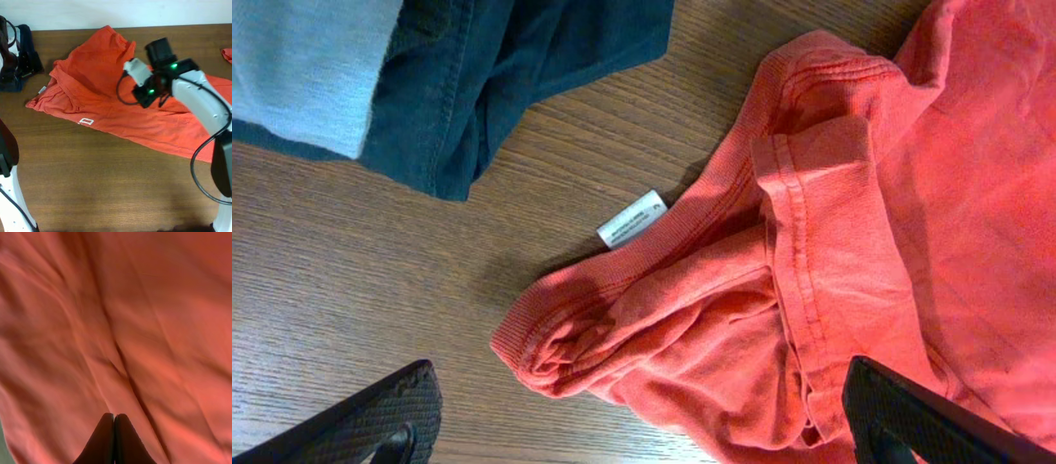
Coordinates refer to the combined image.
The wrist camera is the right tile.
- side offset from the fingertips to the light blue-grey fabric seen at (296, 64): left 8 centimetres
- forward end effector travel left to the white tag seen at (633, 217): 11 centimetres
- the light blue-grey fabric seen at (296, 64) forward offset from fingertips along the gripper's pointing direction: 4 centimetres
